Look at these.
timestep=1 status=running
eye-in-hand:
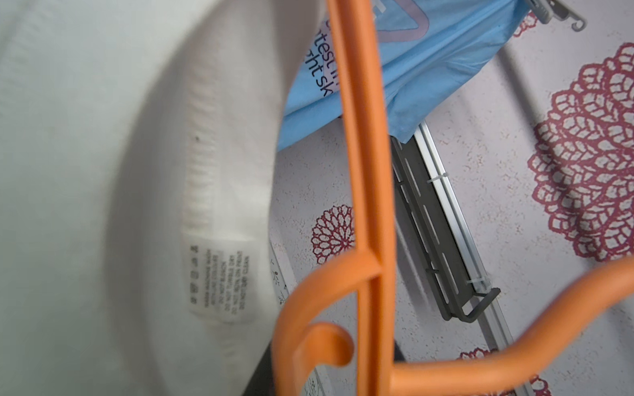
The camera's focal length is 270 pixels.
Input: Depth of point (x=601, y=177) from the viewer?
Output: around 43.3 cm
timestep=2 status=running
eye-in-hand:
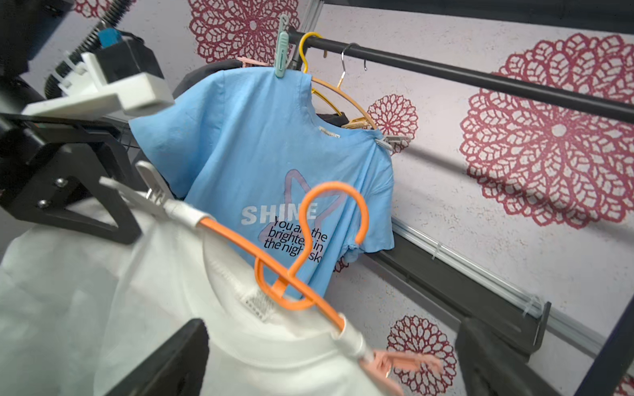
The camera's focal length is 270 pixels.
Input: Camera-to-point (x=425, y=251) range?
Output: around 64.8 cm
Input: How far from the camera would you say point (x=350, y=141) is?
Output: around 51.6 cm
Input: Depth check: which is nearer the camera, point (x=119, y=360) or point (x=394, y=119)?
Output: point (x=119, y=360)
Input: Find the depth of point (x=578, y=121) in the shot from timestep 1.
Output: around 43.5 cm
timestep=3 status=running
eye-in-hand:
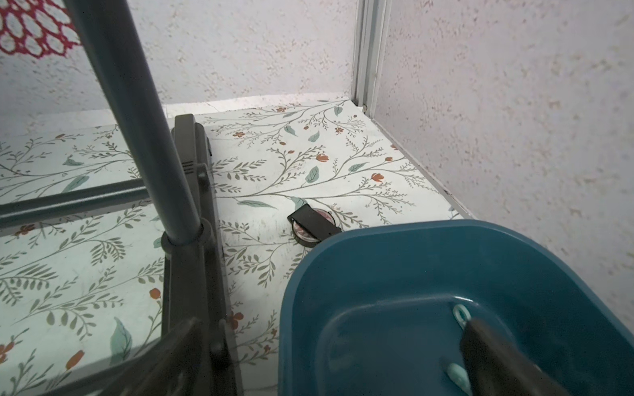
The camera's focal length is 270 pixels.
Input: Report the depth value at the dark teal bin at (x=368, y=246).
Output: around 17.2 cm
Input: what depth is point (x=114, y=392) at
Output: around 6.8 cm
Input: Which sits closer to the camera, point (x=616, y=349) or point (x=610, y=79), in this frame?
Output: point (x=616, y=349)
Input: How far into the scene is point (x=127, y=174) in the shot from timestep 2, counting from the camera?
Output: around 23.9 cm
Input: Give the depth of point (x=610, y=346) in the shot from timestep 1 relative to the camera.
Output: around 48.4 cm
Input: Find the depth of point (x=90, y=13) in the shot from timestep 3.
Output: around 11.1 cm
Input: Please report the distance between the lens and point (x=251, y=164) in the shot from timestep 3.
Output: around 33.1 cm
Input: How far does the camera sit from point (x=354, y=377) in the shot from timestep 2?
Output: around 24.0 cm
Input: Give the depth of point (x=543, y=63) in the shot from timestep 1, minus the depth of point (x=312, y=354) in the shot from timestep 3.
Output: 27.1 cm
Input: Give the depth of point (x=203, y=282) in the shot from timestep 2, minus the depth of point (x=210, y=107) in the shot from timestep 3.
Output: -21.0 cm
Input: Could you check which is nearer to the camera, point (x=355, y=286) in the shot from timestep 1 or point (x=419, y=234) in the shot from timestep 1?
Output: point (x=355, y=286) in the shot from timestep 1
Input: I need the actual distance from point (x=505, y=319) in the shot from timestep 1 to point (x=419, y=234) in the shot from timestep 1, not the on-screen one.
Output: around 26.0 cm
